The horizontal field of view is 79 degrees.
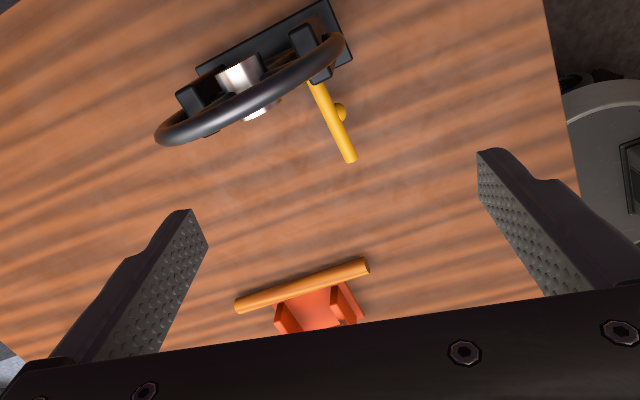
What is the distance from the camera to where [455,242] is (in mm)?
544

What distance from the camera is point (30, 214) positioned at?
1.897 feet

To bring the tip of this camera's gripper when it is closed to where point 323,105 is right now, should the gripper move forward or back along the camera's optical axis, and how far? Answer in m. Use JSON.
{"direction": "forward", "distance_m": 0.261}

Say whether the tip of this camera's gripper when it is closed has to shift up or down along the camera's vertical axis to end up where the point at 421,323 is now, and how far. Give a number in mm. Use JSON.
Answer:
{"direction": "down", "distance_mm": 19}

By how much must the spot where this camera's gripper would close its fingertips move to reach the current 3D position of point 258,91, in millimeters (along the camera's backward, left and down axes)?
(-107, 46, -74)

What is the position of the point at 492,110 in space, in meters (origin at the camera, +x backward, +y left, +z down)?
(-0.450, -0.200, -0.104)

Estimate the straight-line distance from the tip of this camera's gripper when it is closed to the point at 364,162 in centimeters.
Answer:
35.0

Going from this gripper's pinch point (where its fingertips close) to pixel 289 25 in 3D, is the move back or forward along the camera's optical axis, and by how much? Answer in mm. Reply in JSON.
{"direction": "forward", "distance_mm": 262}

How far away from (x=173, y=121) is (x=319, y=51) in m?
0.160

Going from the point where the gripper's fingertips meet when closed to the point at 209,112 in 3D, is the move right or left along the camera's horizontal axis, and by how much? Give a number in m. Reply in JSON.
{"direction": "left", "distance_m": 0.080}

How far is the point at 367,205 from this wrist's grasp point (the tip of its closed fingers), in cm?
37.8

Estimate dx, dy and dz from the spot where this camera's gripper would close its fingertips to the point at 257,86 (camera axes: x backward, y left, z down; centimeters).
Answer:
(-10.8, 4.7, -7.7)

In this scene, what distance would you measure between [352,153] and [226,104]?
20.5 cm

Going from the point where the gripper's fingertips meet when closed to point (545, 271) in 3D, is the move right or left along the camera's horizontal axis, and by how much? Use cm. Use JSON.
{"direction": "right", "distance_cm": 5.2}

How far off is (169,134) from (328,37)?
153 millimetres

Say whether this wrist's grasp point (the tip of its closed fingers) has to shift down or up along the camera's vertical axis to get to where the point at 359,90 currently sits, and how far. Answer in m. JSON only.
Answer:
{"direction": "up", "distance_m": 0.128}

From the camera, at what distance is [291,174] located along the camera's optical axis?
511mm

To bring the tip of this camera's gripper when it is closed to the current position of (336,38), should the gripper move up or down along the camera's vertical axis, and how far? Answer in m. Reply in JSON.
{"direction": "up", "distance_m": 0.126}

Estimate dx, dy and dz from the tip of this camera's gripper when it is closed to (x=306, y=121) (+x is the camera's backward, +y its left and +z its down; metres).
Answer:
(-0.322, 0.021, -0.097)

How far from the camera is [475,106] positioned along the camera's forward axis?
1.474ft
